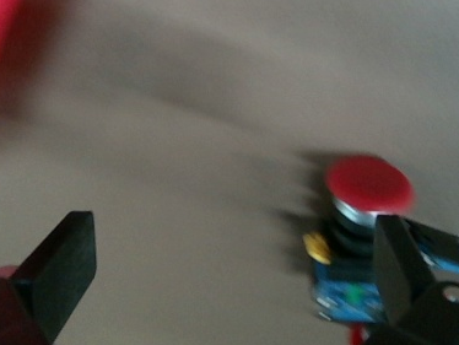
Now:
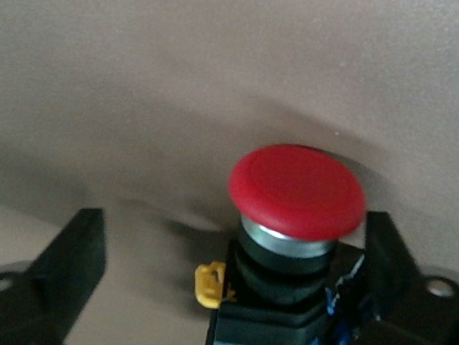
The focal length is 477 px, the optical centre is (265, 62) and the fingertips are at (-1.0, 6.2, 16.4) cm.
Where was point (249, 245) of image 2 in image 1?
[343, 220]
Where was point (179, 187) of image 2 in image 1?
[286, 186]
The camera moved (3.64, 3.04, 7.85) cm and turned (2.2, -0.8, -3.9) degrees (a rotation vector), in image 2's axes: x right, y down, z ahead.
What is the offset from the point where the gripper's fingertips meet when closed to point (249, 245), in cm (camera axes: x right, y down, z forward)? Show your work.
Same point in image 1: (343, 220)
Lens distortion: small
With the camera's turn undone = (343, 220) rotated by (-2.2, 0.8, 3.9) degrees = (339, 246)
Disparity in x = 339 - 249 = 90 px
Pixels from centre = 339 - 265 = 74 px
Depth = (focal length · move right - pixels from centre · move ahead) / disparity = (477 · 3.64 - 74 · 7.85) / 90 = (1736.28 - 580.9) / 90 = 1155.38 / 90 = 12.8 cm
Right of the camera = (x - centre x) · depth / focal length = (249 - 265) · 12.8 / 477 = -0.4 cm
Down from the camera = (y - centre y) · depth / focal length = (245 - 62) · 12.8 / 477 = 4.9 cm
Offset = (right, down, depth) - fingertips = (-0.4, 4.9, 12.8) - (-1.0, 6.2, 16.4) = (0.6, -1.3, -3.6) cm
Between the fingers? maybe
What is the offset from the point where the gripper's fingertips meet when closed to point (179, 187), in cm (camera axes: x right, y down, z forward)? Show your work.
Same point in image 1: (286, 186)
Lens distortion: small
With the camera's turn undone = (286, 186) rotated by (-2.2, 0.8, 3.9) degrees = (284, 207)
Disparity in x = 284 - 179 = 105 px
Pixels from centre = 284 - 265 = 19 px
Depth = (focal length · move right - pixels from centre · move ahead) / disparity = (477 · 3.64 - 19 · 7.85) / 105 = (1736.28 - 149.15) / 105 = 1587.13 / 105 = 15.1 cm
Right of the camera = (x - centre x) · depth / focal length = (179 - 265) · 15.1 / 477 = -2.7 cm
Down from the camera = (y - centre y) · depth / focal length = (187 - 62) · 15.1 / 477 = 4.0 cm
Offset = (right, down, depth) - fingertips = (-2.7, 4.0, 15.1) - (-1.0, 6.2, 16.4) = (-1.7, -2.2, -1.3) cm
Between the fingers? no
